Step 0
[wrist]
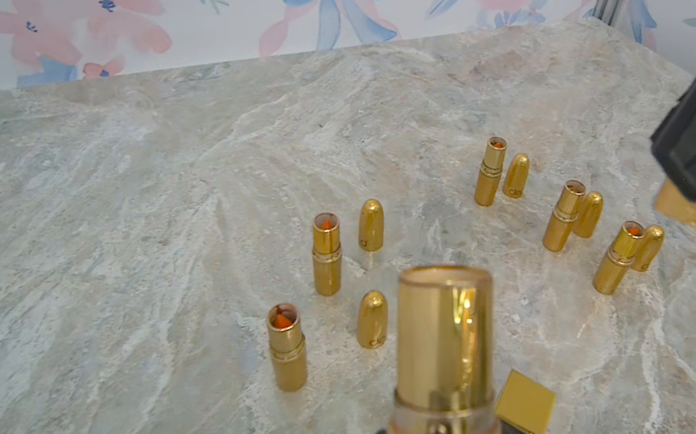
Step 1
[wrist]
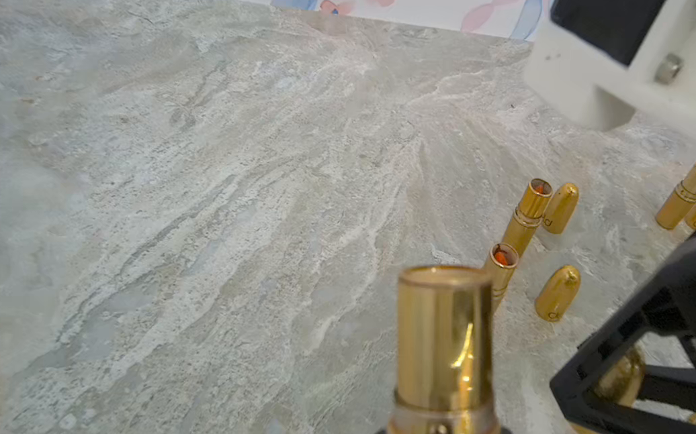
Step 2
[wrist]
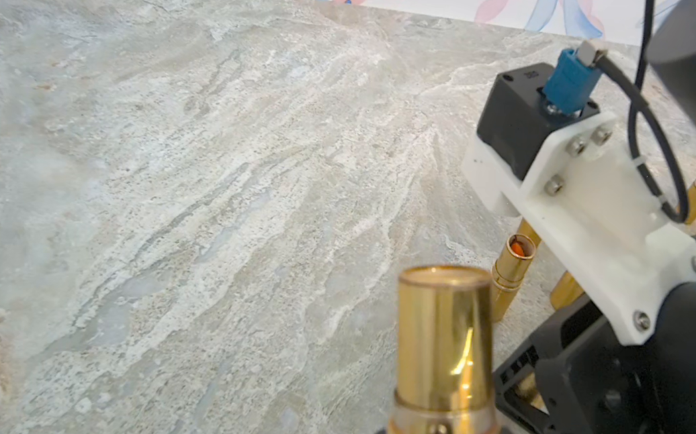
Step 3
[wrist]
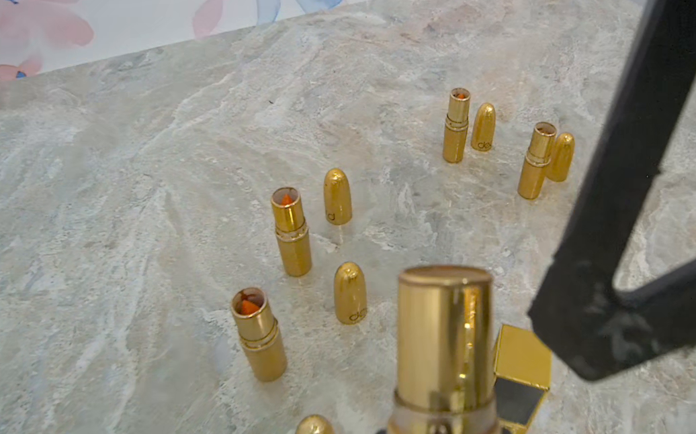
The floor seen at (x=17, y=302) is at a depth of 318 mm.
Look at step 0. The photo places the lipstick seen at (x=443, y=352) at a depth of 71 mm.
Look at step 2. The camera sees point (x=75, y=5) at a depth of 455 mm.
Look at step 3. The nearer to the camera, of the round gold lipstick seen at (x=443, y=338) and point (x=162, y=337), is the round gold lipstick seen at (x=443, y=338).
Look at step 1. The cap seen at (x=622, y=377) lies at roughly 139 mm from the camera.
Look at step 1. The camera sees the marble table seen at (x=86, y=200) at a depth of 322 mm.
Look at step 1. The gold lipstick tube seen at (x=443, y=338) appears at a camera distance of 71 mm.
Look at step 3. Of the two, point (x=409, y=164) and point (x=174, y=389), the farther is point (x=409, y=164).
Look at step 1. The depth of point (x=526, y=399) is 246 mm.
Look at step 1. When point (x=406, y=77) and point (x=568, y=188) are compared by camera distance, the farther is point (x=406, y=77).
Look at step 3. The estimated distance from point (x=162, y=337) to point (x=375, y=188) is 168 mm.
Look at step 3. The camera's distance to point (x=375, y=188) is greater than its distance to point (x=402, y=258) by 48 mm.
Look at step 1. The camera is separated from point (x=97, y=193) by 326 mm.
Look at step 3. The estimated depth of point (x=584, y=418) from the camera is 232 mm.
